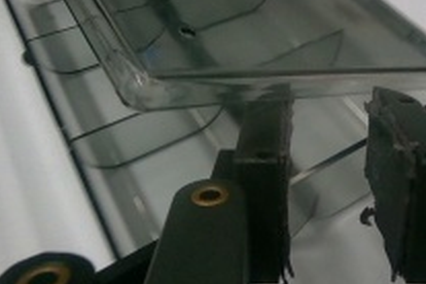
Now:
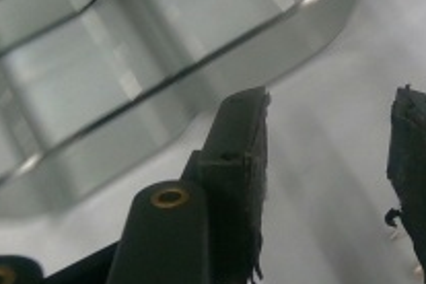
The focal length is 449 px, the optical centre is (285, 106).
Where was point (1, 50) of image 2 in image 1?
[124, 159]
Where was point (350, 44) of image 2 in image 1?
out of view
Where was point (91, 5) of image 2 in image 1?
[204, 126]
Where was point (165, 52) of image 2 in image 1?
hidden
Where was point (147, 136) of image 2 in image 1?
hidden
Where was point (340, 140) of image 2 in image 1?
out of view
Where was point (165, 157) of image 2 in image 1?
hidden
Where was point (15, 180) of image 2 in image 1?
hidden
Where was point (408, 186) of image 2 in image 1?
on the gripper
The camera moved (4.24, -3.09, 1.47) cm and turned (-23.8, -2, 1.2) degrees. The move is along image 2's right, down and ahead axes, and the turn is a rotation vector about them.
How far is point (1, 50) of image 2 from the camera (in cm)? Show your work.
Same point in image 1: (124, 159)
Lens distortion: small
With the camera's turn undone = (124, 159) rotated by (23.8, 2, -1.2) degrees = (135, -28)
Shift in x = 135 - 1 = 134 px
Pixels from centre = 135 - 285 = -150 px
Depth = (focal length × move right - pixels from centre × move ahead) / shift = (449 × 4.24 - (-150) × 1.47) / 134 = (1903.76 - (-220.5)) / 134 = 2124.26 / 134 = 15.9 cm
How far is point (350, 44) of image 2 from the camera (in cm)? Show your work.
Same point in image 1: out of view, so can't triangulate
Depth by eye ≈ 16.3 cm
